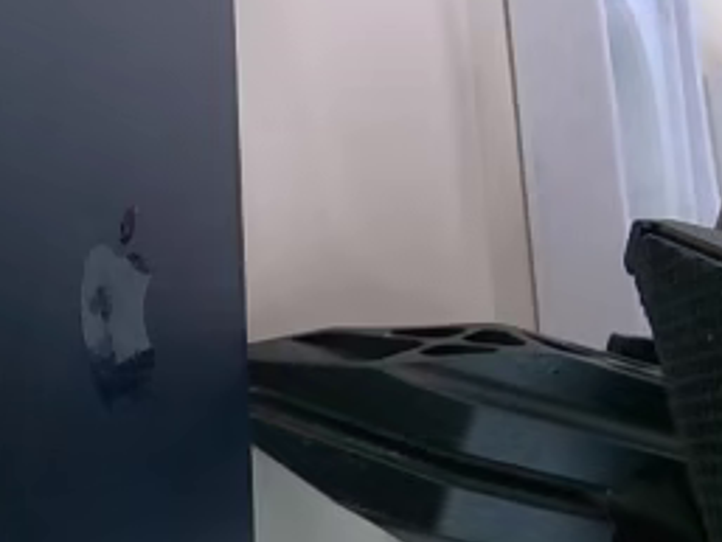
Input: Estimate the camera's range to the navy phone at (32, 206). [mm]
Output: 97mm
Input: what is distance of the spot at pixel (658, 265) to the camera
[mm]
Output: 106mm
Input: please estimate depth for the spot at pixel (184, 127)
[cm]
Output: 13.6cm
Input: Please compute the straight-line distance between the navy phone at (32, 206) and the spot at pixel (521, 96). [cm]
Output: 20.4cm
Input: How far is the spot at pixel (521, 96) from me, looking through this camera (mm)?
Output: 286mm
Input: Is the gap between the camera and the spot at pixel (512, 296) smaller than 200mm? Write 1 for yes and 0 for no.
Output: 0
